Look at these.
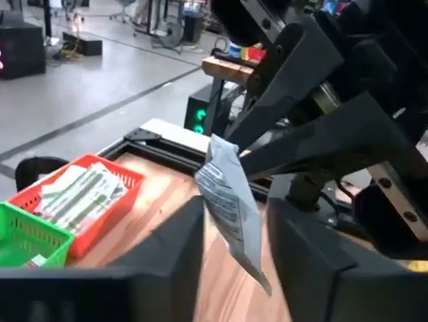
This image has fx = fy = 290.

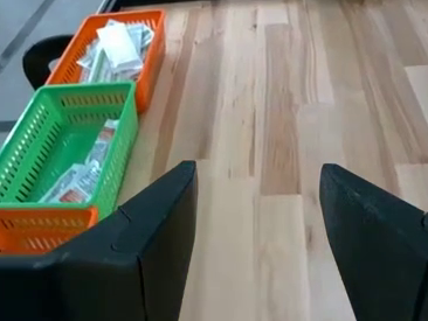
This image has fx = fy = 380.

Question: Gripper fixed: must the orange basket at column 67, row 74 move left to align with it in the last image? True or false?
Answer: false

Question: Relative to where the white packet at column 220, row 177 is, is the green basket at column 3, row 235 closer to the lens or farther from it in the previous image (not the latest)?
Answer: farther

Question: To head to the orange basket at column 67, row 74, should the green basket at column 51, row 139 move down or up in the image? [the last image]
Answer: up

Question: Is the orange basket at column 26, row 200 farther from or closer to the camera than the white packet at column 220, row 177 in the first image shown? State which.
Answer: farther

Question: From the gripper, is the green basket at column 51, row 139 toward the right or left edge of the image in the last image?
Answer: left

